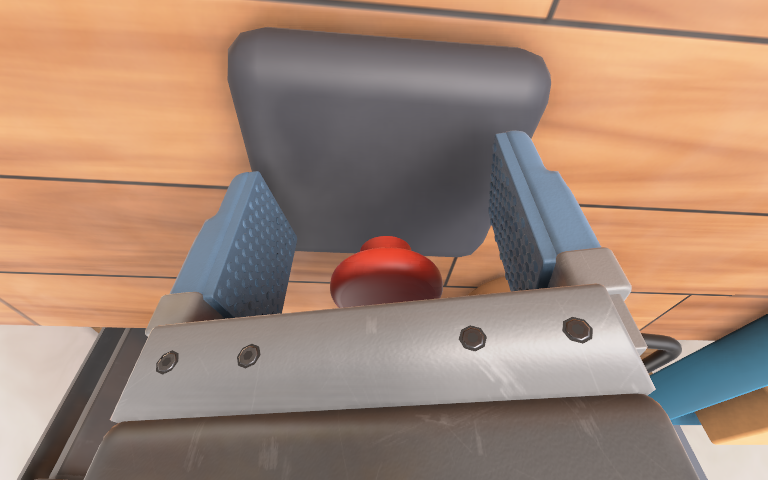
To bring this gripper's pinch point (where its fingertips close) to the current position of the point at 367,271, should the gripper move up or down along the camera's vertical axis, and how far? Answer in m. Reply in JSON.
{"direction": "down", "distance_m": 0.027}

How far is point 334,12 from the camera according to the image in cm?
12.4

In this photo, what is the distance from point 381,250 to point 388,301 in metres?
0.021

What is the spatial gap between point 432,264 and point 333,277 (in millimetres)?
32

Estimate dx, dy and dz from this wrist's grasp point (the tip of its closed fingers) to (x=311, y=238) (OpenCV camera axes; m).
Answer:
(-0.036, 0.017, 0.042)

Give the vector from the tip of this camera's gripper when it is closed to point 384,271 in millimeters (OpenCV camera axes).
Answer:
(1, 27, -29)

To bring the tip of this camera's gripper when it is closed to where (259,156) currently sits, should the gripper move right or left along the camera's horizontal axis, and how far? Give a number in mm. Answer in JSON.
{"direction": "left", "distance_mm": 49}

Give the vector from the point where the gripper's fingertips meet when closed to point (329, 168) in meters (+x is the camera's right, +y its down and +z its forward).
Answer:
(-0.021, -0.011, 0.010)

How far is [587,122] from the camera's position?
0.159 m

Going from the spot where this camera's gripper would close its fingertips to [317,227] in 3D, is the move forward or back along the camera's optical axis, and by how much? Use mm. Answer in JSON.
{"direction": "forward", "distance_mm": 36}

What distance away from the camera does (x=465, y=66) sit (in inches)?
4.54

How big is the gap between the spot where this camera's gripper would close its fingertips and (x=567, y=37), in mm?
93

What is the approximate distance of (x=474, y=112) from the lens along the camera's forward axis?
12.2 cm

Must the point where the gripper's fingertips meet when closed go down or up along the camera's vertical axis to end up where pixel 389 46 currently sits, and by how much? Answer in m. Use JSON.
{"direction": "up", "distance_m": 0.047}

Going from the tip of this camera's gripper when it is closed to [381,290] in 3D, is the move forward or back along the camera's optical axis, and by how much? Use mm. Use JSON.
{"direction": "back", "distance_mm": 22}

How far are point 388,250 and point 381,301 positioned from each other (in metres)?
0.021

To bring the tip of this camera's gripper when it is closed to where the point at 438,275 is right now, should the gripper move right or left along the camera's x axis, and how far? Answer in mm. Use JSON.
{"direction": "right", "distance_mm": 18}

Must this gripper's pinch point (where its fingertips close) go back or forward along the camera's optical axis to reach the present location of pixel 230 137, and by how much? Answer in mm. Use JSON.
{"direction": "forward", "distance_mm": 32}

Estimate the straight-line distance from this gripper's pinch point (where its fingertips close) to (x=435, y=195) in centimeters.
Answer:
3.2

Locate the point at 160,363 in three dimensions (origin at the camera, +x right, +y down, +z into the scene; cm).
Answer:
(-4.5, 2.5, 6.9)
